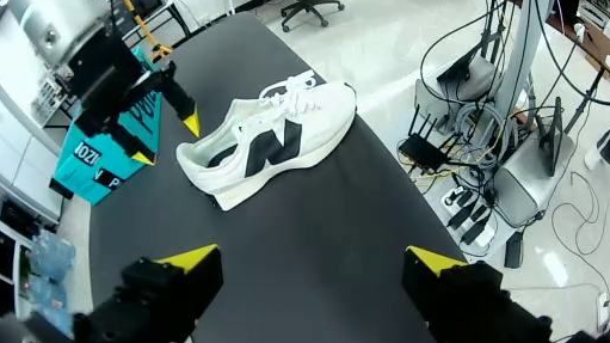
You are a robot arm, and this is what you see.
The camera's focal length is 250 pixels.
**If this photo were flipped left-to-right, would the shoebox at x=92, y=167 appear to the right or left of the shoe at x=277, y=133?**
right

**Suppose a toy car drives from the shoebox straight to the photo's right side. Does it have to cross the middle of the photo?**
yes

